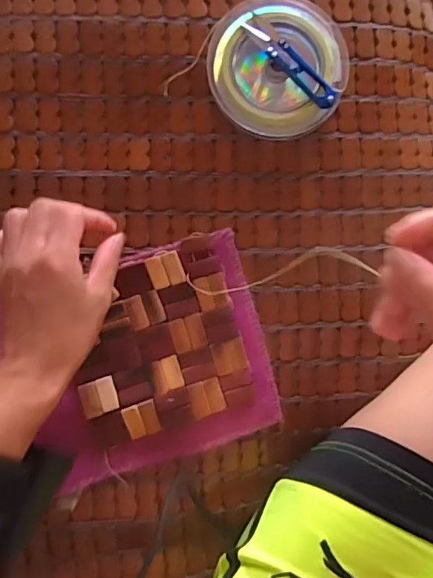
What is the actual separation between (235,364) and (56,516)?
19.5cm

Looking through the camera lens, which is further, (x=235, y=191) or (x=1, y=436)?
(x=235, y=191)

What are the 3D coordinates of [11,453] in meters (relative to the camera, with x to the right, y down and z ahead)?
(-0.121, 0.097, 0.322)

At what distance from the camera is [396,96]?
1.458 ft

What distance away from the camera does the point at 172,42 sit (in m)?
0.443

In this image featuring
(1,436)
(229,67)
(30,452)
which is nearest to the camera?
(1,436)

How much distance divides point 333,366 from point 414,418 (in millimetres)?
83

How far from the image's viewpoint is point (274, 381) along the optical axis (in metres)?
0.450

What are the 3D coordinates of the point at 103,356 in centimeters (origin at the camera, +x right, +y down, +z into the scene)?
(-9.2, 5.6, 44.3)

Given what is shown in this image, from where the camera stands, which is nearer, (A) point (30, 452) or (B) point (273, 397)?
(A) point (30, 452)

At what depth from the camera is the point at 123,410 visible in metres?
0.439

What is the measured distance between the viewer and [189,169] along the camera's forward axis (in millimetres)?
446

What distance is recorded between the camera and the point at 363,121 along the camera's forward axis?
0.438 m

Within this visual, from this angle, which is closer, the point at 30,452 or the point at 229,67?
the point at 30,452

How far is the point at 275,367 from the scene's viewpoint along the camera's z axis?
453mm

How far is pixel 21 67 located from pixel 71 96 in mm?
47

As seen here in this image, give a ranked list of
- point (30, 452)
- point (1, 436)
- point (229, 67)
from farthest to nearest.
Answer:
point (229, 67), point (30, 452), point (1, 436)

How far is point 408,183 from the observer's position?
441 mm

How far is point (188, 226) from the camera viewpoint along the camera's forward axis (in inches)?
17.66

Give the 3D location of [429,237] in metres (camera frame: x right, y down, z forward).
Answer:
(0.110, -0.027, 0.258)

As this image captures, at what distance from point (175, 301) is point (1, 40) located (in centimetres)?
26.4

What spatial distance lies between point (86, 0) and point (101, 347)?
0.962ft

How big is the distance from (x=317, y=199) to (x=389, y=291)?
190 mm
